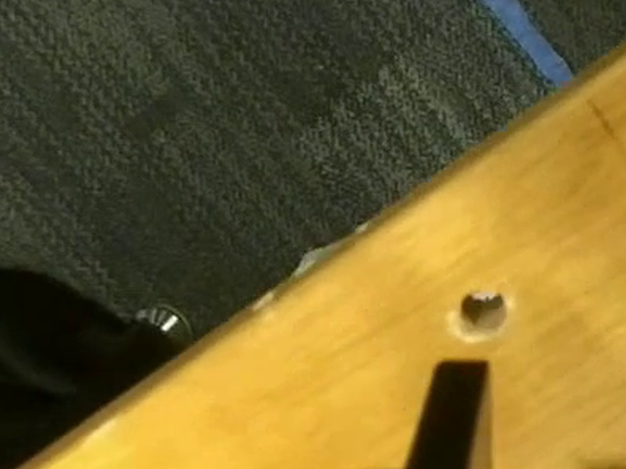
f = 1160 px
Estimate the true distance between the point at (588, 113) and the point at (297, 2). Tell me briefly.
roughly 903 mm
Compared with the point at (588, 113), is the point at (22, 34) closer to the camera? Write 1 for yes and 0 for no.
0
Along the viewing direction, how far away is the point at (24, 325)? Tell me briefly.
Maybe 1120 mm.
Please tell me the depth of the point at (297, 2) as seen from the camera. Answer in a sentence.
The camera is 1086 mm from the point at (297, 2).
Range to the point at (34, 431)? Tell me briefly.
Maybe 1057 mm.
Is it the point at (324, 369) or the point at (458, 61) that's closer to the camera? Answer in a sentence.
The nearer one is the point at (324, 369).
